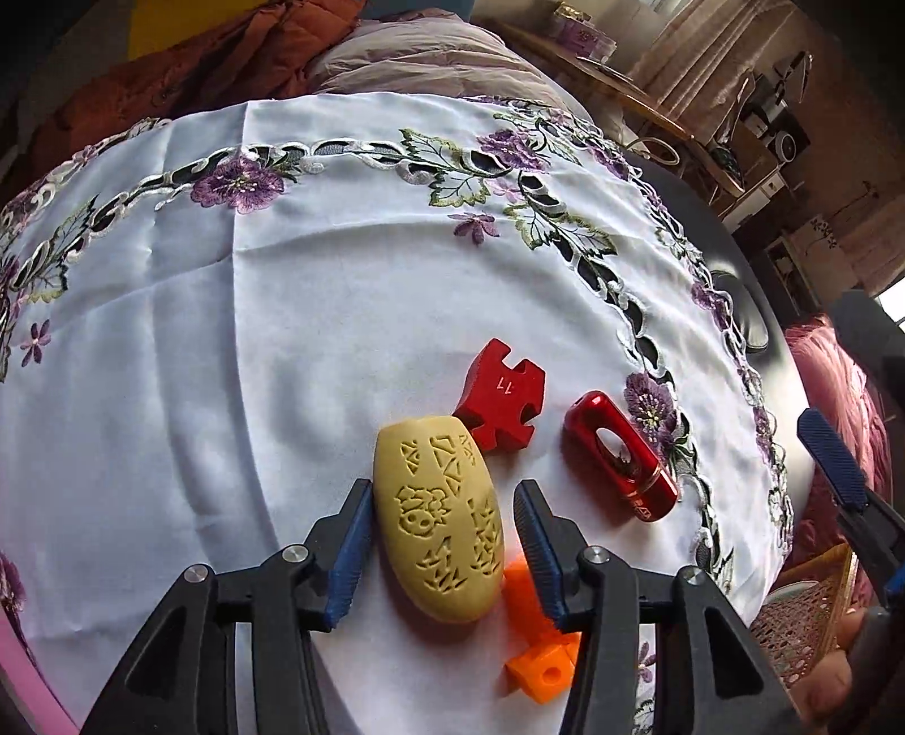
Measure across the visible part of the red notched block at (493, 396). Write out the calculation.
Actual span ≈ 3.4 cm
Opposite edges: (463, 385), (539, 413)
Apparent span = √((539 - 463)² + (413 - 385)²) = 81 px
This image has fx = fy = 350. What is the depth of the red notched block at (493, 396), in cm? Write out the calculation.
Distance from the camera = focal length · actual span / apparent span = 350 · 3.4 / 81 = 14.7 cm
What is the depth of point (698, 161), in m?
0.94
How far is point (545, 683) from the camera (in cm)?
9.4
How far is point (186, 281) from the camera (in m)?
0.12
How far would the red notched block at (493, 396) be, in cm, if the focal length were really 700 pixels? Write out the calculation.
Distance from the camera = focal length · actual span / apparent span = 700 · 3.4 / 81 = 29.4 cm
